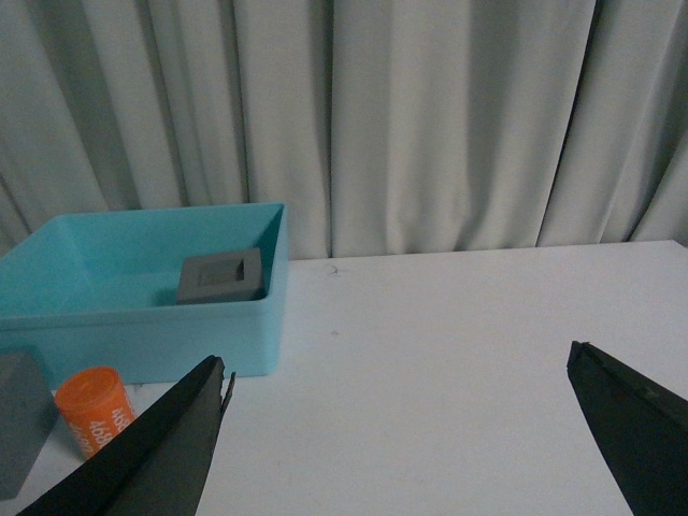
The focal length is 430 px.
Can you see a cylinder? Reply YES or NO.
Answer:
YES.
